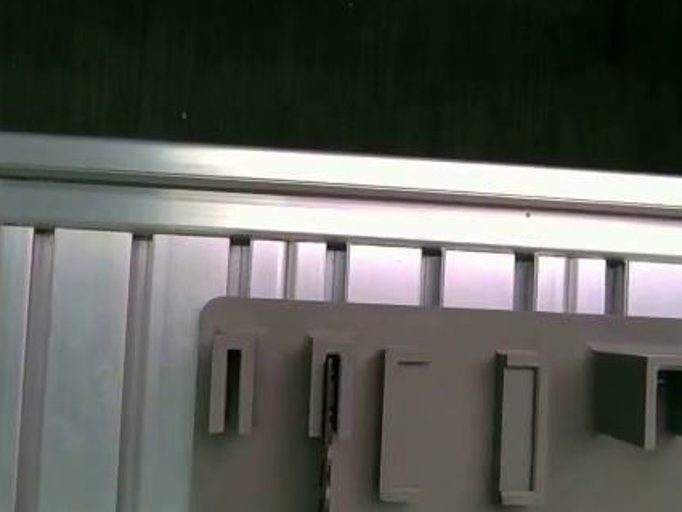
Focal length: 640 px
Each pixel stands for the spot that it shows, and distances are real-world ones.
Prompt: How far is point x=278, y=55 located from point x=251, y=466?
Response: Around 97.3 centimeters.

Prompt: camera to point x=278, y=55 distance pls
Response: I'd estimate 111.7 centimeters.

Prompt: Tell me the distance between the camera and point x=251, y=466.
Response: It's 24.6 centimeters away.

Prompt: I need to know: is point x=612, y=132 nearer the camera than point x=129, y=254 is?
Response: no

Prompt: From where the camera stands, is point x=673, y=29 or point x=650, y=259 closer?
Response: point x=650, y=259

